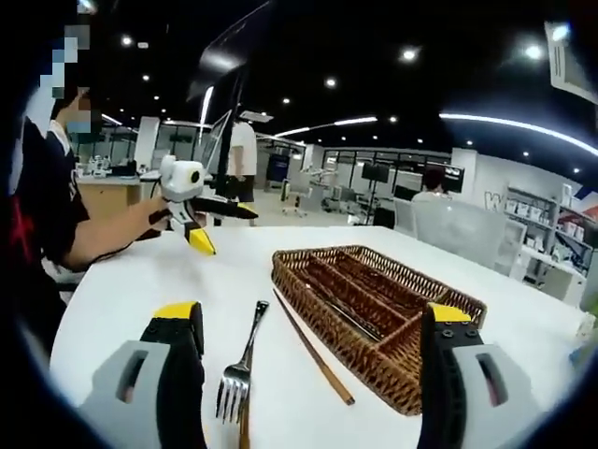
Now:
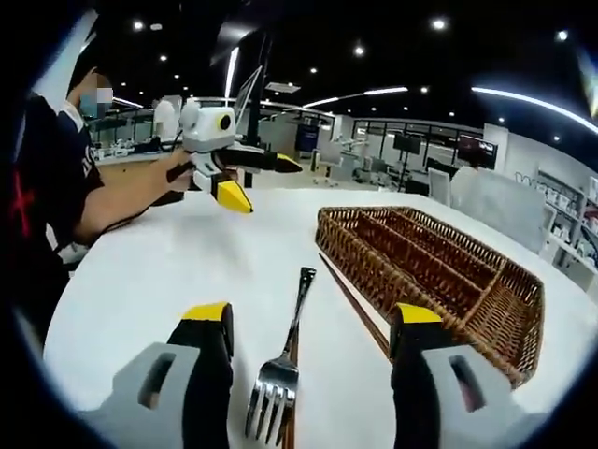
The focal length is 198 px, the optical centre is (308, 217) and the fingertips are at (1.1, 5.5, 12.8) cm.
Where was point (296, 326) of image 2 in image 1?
[251, 344]
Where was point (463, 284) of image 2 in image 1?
[391, 315]
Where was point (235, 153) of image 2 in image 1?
[204, 202]
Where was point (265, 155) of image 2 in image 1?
[228, 204]
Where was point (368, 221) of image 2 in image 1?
[316, 261]
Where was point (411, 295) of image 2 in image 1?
[336, 324]
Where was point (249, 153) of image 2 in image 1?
[215, 202]
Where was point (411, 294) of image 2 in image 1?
[335, 324]
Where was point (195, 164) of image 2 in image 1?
[172, 212]
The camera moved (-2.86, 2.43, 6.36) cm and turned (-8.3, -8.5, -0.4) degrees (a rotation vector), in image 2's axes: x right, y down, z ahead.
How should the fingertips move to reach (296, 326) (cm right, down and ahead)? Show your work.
Same point in image 1: (251, 344)
Lens distortion: too large to triangulate
Estimated depth ≈ 15.8 cm
Right of the camera ≈ -1.1 cm
Down from the camera ≈ 9.8 cm
From the fingertips = (right, down, depth) - fingertips = (-1.1, 9.8, 15.8) - (1.1, 5.5, 12.8) = (-2.2, 4.3, 3.0) cm
Is that point where the fingertips would close? no
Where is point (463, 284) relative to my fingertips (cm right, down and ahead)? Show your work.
Same point in image 1: (391, 315)
Lens distortion: too large to triangulate
Estimated depth ≈ 16.1 cm
Right of the camera ≈ 17.4 cm
Down from the camera ≈ 7.5 cm
From the fingertips = (right, down, depth) - fingertips = (17.4, 7.5, 16.1) - (1.1, 5.5, 12.8) = (16.3, 2.0, 3.3) cm
Is that point where the fingertips would close? no
